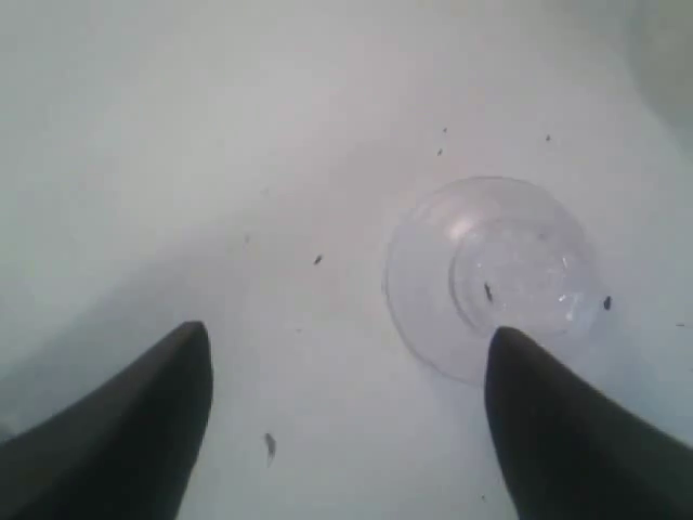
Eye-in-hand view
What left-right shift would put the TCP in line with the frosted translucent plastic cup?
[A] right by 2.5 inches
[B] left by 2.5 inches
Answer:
A
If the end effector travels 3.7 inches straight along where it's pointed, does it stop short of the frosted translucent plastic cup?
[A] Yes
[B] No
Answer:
A
